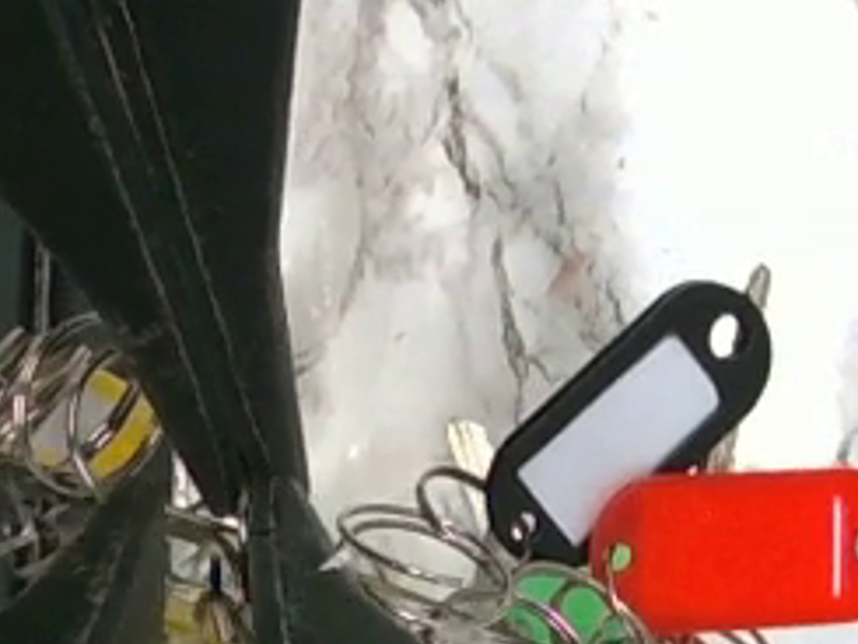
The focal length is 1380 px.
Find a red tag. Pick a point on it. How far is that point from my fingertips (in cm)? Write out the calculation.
Where the fingertips would meet: pixel (205, 511), depth ≈ 14.9 cm
Red tag: pixel (709, 551), depth ≈ 18.6 cm
Forward = object depth - fingertip depth = 18.6 - 14.9 = 3.7 cm
Right of the fingertips ≈ 6.7 cm
Down from the fingertips ≈ 1.0 cm
Straight-line distance = sqrt(forward^2 + right^2 + down^2) = sqrt(3.7^2 + 6.7^2 + 1.0^2) = 7.7 cm
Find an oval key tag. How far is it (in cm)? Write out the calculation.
Location: (667, 390)
Edge pixels: (500, 542), (756, 308)
Size in pixels = sqrt((756 - 500)^2 + (542 - 308)^2) = 347 px
Real size ≈ 4.8 cm
Distance from the camera = focal length * real size / size in pixels = 1380 * 4.8 / 347 = 19.1 cm
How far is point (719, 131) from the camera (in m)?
0.310
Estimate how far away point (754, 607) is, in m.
0.188
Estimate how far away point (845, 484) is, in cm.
19.2
